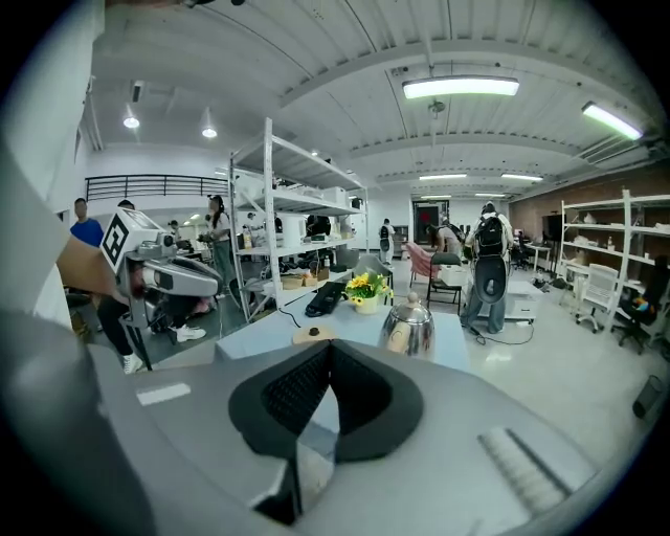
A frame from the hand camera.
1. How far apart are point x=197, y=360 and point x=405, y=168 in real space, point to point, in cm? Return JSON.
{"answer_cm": 542.9}
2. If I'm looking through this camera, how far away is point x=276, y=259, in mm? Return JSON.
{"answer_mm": 1078}
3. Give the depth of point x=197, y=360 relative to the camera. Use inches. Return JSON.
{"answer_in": 35.8}
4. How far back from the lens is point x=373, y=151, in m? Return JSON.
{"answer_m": 2.766}
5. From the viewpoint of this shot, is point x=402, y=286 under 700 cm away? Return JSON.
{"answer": true}
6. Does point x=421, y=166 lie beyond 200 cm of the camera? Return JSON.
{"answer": true}
